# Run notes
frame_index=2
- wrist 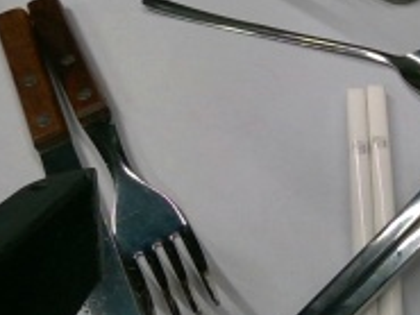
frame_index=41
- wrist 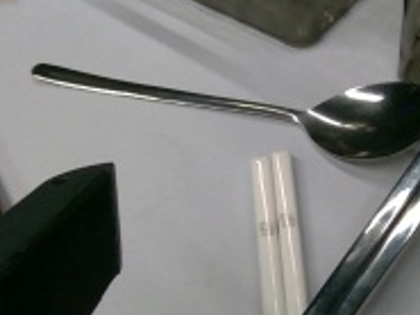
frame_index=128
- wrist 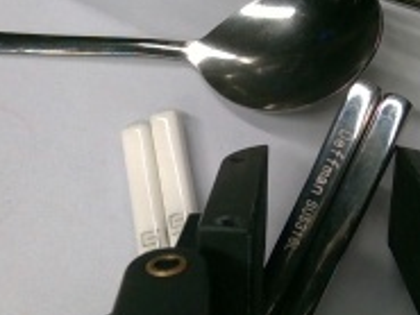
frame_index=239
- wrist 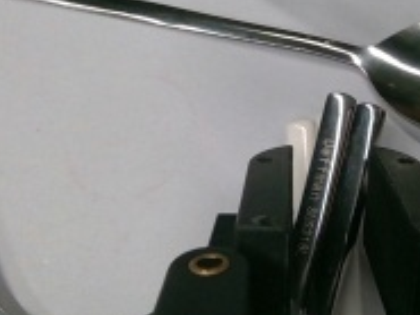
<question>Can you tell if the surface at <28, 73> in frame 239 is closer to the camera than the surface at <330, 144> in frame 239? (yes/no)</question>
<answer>No.</answer>
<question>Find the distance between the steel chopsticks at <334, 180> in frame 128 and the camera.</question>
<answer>88 millimeters.</answer>
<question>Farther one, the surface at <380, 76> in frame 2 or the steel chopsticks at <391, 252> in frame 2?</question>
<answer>The surface at <380, 76> in frame 2.</answer>
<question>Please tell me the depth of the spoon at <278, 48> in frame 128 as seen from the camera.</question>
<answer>113 millimeters.</answer>
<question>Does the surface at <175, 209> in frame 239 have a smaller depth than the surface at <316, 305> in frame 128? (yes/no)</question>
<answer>No.</answer>
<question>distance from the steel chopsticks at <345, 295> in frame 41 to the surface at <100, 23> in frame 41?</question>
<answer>188 millimeters.</answer>
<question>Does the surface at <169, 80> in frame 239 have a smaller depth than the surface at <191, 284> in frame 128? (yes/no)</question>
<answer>No.</answer>
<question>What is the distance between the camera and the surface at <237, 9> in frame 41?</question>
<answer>233 millimeters.</answer>
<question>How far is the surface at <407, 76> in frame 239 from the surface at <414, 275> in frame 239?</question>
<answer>65 millimeters.</answer>
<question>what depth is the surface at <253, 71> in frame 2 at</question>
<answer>210 millimeters.</answer>
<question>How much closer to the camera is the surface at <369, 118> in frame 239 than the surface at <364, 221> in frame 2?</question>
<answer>53 millimeters.</answer>
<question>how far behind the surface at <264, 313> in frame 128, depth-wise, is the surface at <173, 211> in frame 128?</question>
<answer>34 millimeters.</answer>
